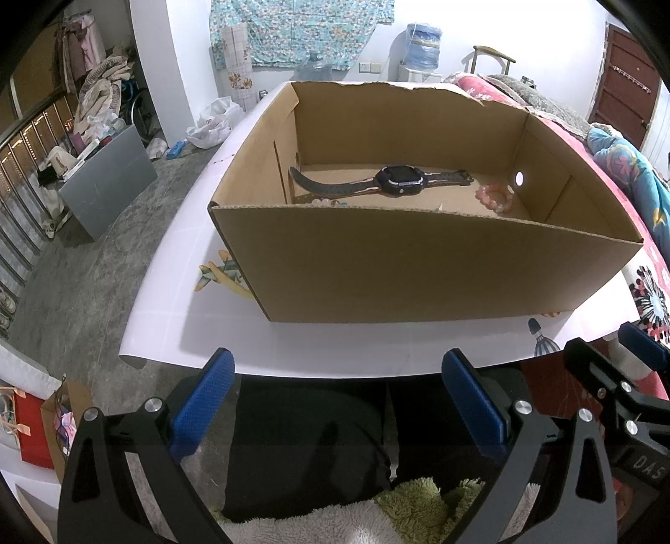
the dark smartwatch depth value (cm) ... 26
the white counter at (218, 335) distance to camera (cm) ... 18
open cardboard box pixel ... (419, 268)
